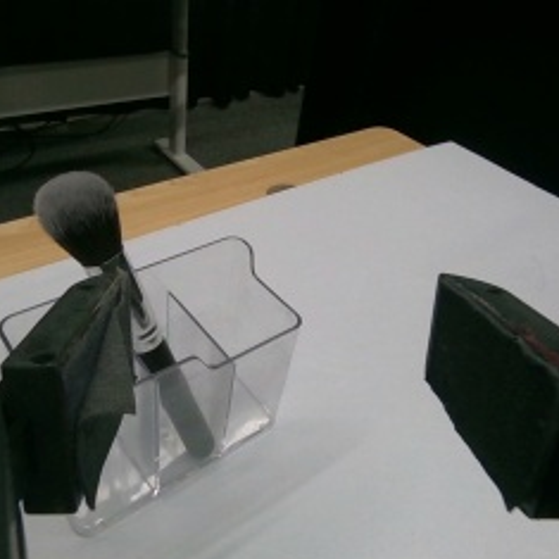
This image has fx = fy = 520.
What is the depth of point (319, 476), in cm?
28.8
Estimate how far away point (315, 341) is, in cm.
36.6
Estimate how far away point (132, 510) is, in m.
0.26
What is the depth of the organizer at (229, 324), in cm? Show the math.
True span ~ 13.6 cm
Edge pixels: (167, 488), (235, 238)
Apparent span = sqrt((235 - 167)**2 + (488 - 238)**2) = 259 px
Distance from the camera = focal length * true span / apparent span = 520 * 13.6 / 259 = 27.3 cm
